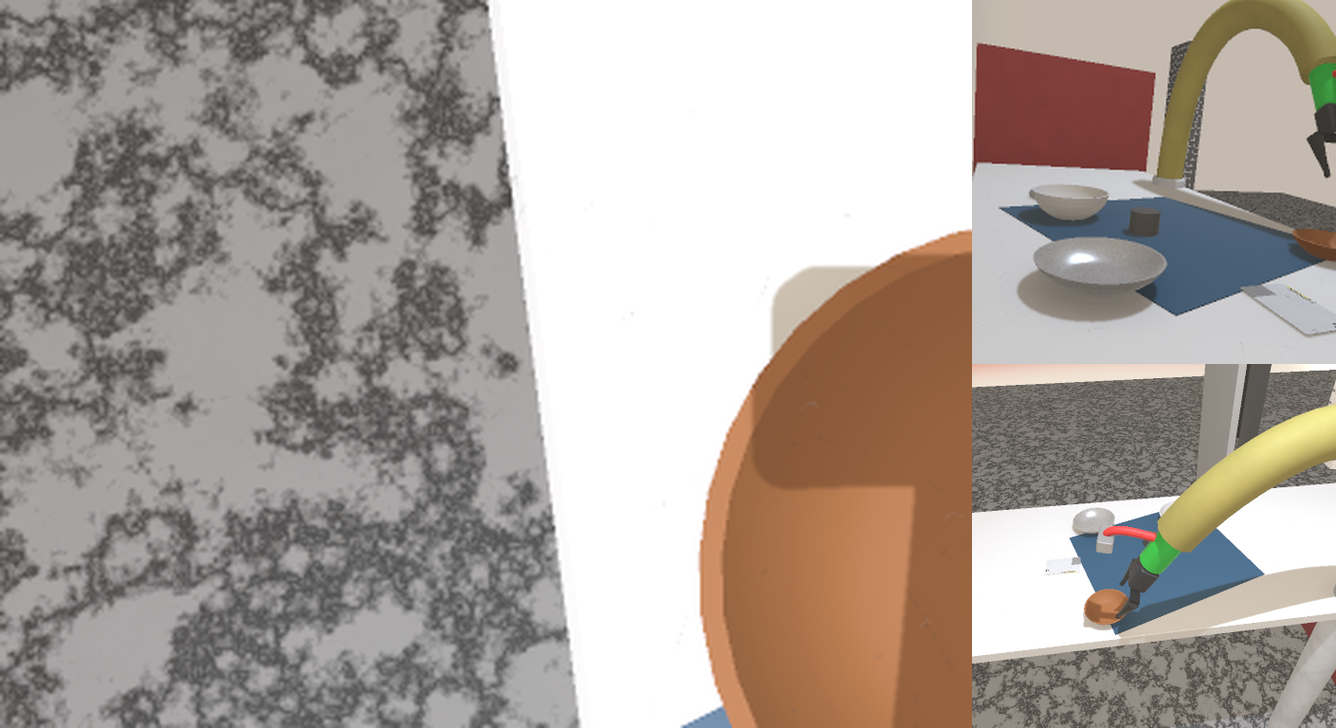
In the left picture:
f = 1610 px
Judging from the image, how far is point 490,330 from point 666,417, in cm? 75.7 cm
Tell me the distance between the camera and point 490,330. (in cm) 99.3 cm
Out of point 473,649 and point 666,417, which is closer in? point 666,417
Measure how far point 99,119 and point 235,78 are from each other. (in cm) 8.6 cm
Would you say point 235,78 sits under 200 cm away from the camera? yes
